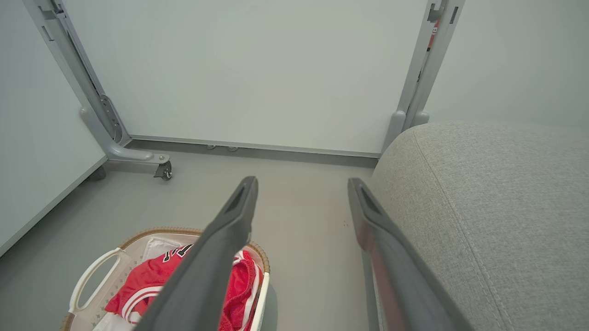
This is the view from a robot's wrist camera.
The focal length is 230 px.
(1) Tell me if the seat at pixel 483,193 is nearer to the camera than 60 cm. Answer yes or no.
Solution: Yes
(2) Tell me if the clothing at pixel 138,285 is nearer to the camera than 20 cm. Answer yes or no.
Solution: No
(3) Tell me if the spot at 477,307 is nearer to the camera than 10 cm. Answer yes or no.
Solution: No
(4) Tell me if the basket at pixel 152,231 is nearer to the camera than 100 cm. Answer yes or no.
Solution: Yes
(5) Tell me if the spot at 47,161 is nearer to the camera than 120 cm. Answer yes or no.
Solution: Yes
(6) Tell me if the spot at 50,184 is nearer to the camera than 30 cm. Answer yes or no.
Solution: No
